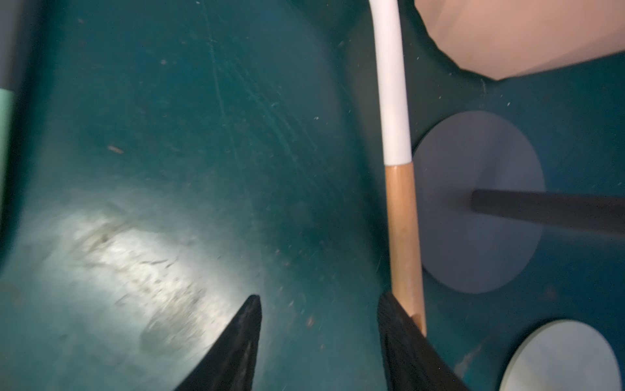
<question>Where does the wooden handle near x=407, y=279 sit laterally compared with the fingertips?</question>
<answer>right 5.7 cm</answer>
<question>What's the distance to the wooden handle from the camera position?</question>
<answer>13.5 cm</answer>
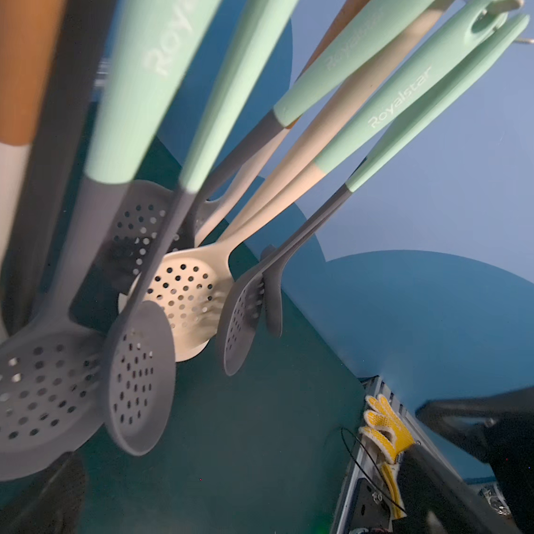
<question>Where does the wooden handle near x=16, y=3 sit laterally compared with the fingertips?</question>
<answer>left 4.9 cm</answer>
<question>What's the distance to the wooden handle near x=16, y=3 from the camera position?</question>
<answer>6.9 cm</answer>
